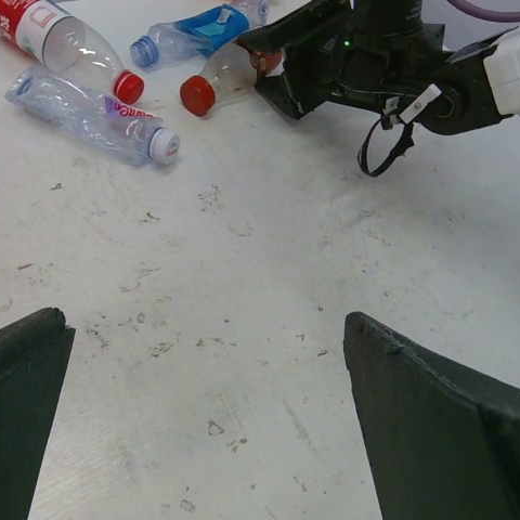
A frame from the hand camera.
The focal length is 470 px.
In a Ken Burns effect going from the red cap near (197, 94) to the bottle near (112, 125), does the view drift right or left?
Left
Would the bottle near (112, 125) survive a crop that discards the right half of the image?
Yes
